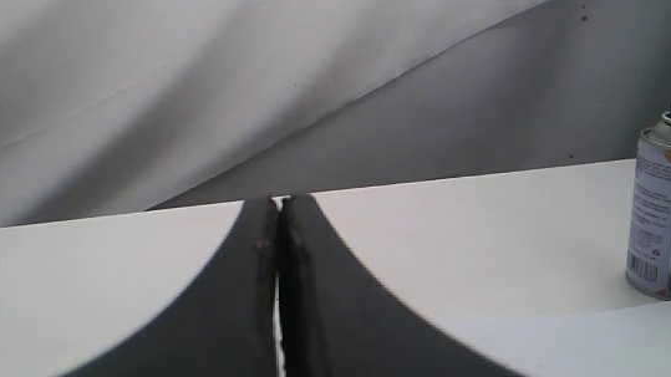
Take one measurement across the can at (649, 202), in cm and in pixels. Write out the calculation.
Physical size ≈ 13.9 cm
Opposite edges: (649, 127), (649, 295)
Size in the image = 295 − 127 = 168 px
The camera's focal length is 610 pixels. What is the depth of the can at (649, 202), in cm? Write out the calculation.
Depth = focal length × physical size ÷ size in the image = 610 × 13.9 ÷ 168 = 50.5 cm
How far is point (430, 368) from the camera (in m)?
0.06
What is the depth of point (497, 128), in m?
1.07
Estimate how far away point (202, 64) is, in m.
0.88
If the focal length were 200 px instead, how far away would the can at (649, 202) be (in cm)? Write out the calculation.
Depth = focal length × physical size ÷ size in the image = 200 × 13.9 ÷ 168 = 16.5 cm
